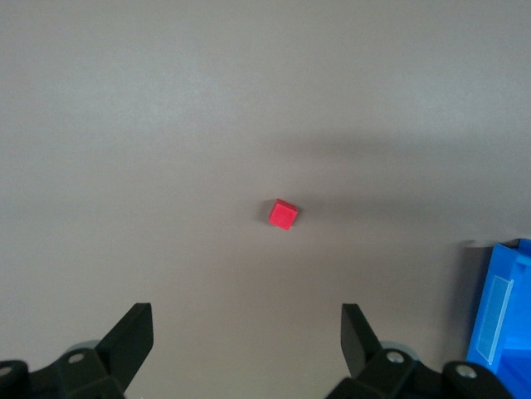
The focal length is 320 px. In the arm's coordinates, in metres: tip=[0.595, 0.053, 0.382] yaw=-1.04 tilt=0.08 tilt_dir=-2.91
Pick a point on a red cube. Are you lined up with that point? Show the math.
Red cube: pixel (282, 214)
Where the gripper would land: (267, 201)
Error right in the image ≈ 0.023 m
Error up in the image ≈ -0.017 m
Image right, in the arm's axes = (cos(yaw), sin(yaw)) = (cos(-1.04), sin(-1.04)) = (0.506, -0.862)
Image up, in the arm's axes = (-sin(yaw), cos(yaw)) = (0.862, 0.506)
Move = error right × image right + error up × image up = 0.023 × (0.506, -0.862) + (-0.017) × (0.862, 0.506) = (-0.003, -0.028) m
Goal = tip + move = (0.595, 0.053) + (-0.003, -0.028) = (0.592, 0.025) m
Length of the move = √((-0.003)² + (-0.028)²) = 0.028 m
Lined up (within 0.02 m)? 0.028 ≥ 0.02, so no
